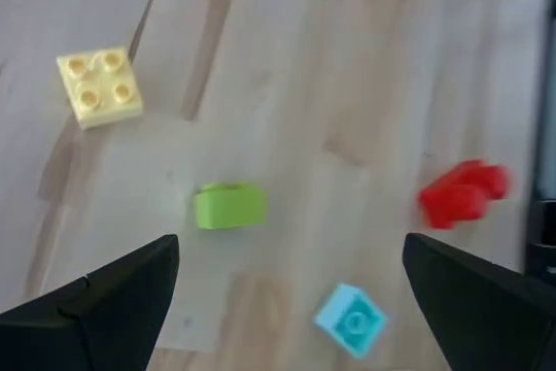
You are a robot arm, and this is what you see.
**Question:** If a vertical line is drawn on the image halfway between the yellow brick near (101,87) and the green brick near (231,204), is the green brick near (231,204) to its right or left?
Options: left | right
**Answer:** right

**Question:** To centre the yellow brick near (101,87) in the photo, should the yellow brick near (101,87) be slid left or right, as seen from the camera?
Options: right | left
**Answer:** right

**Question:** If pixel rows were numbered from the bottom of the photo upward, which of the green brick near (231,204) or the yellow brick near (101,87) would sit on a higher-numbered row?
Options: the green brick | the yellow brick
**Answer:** the yellow brick

